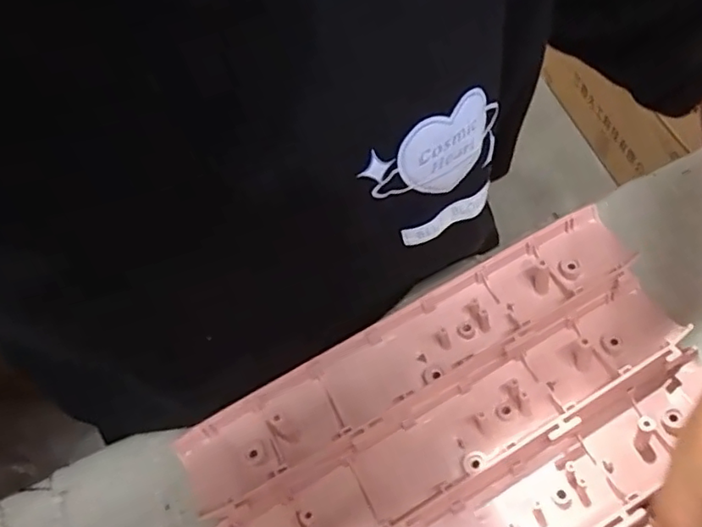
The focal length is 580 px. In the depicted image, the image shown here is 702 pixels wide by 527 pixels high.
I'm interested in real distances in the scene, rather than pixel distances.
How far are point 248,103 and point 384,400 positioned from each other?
0.625 feet

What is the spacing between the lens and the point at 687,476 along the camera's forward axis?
0.185m

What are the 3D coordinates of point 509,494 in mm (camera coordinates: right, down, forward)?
(83, 122, 287)

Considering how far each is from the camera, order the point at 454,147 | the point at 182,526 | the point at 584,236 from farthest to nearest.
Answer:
the point at 584,236 → the point at 182,526 → the point at 454,147

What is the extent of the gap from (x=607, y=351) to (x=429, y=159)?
6.80 inches

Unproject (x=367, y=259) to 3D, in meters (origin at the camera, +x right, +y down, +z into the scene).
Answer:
(0.012, -0.002, 0.355)

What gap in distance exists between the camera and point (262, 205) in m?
0.361

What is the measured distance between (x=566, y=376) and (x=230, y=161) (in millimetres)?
232

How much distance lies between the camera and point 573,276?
1.081 feet

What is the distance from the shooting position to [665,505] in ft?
0.641

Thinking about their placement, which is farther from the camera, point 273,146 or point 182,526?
point 273,146

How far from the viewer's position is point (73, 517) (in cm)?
32.3

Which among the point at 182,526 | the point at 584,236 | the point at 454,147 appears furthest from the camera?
the point at 584,236

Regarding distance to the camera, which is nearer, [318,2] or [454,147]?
[454,147]

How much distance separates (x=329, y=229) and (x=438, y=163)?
0.489 feet

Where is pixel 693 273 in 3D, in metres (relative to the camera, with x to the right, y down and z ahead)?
(0.210, 0.005, 0.325)

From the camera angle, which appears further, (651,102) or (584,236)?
(584,236)

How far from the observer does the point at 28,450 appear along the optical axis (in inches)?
39.90

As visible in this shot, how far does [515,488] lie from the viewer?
0.288 metres

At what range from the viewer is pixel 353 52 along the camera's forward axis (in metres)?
0.341

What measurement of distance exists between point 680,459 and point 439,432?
0.457 ft

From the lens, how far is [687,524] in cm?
18.8

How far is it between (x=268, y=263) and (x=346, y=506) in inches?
5.84
